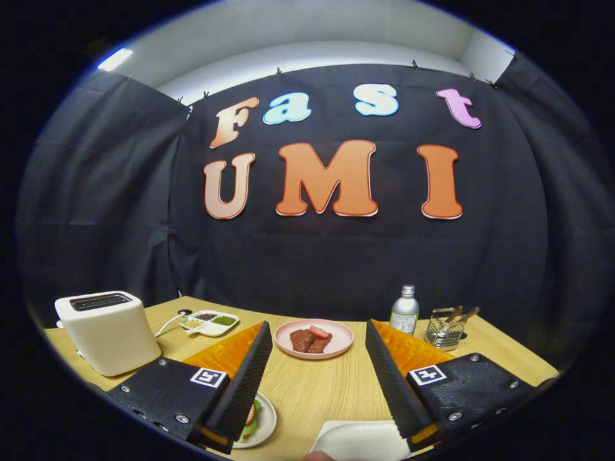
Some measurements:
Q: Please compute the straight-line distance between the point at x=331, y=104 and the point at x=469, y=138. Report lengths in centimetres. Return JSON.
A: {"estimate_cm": 61.0}
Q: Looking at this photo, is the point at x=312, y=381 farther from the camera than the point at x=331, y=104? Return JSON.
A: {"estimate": false}
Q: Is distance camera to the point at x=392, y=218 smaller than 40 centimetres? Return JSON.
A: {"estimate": false}
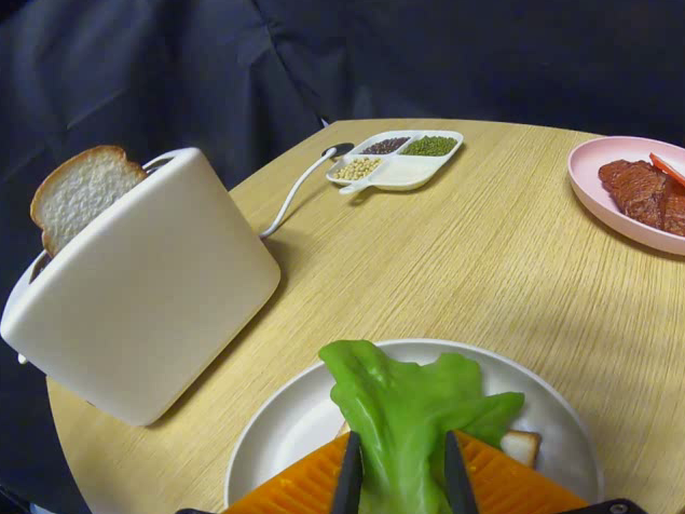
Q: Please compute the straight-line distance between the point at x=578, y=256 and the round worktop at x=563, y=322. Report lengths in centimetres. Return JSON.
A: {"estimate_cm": 7.3}
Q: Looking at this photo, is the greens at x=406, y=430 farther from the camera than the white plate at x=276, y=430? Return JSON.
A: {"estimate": false}
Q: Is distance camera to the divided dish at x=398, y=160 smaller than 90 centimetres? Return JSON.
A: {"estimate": true}
